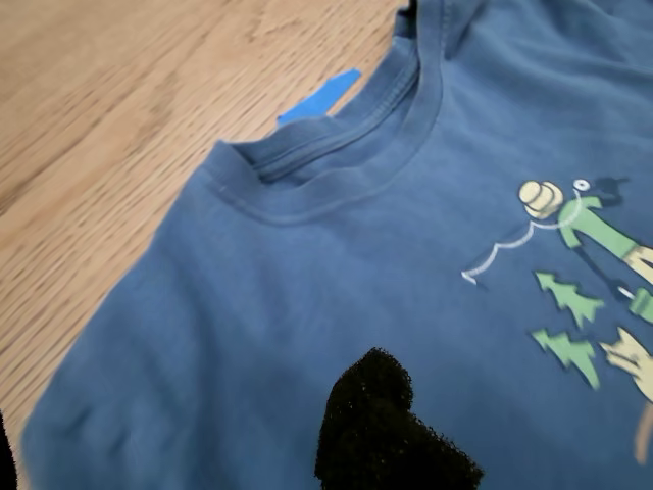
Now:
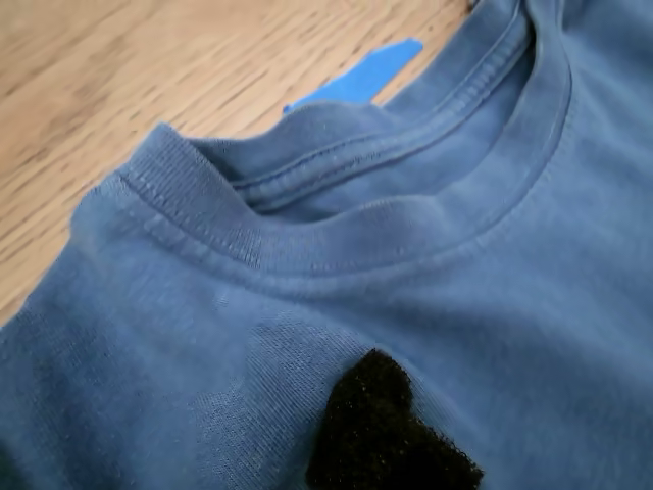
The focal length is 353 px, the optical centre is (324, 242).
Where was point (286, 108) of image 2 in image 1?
[278, 117]
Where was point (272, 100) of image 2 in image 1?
[270, 112]
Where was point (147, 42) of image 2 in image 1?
[190, 76]
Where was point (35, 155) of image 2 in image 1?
[135, 150]
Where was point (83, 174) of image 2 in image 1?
[165, 160]
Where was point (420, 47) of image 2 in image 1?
[359, 74]
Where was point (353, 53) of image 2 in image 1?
[318, 80]
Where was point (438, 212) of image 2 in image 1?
[360, 174]
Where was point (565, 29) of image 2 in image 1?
[448, 58]
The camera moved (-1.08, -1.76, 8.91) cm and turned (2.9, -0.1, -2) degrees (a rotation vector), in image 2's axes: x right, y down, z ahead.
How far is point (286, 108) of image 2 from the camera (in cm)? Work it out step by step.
Match in image 1: (278, 117)
Lens distortion: small
Without the rotation = (278, 117) rotated by (-2.9, 0.1, 2) degrees = (283, 135)
Shift in y = 135 - 108 = 27 px
Pixels from centre = 135 - 242 = -107 px
Depth = (focal length * move down - pixels from centre * move ahead) / shift = (353 * (-1.76) - (-107) * 8.91) / 27 = (-621.28 - (-953.37)) / 27 = 332.09 / 27 = 12.3 cm
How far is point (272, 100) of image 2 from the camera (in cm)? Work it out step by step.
Match in image 1: (270, 112)
Lens distortion: small
Without the rotation = (270, 112) rotated by (-2.9, 0.1, 2) degrees = (276, 130)
Shift in y = 130 - 100 = 30 px
Pixels from centre = 130 - 242 = -112 px
Depth = (focal length * move down - pixels from centre * move ahead) / shift = (353 * (-1.76) - (-112) * 8.91) / 30 = (-621.28 - (-997.92)) / 30 = 376.64 / 30 = 12.6 cm
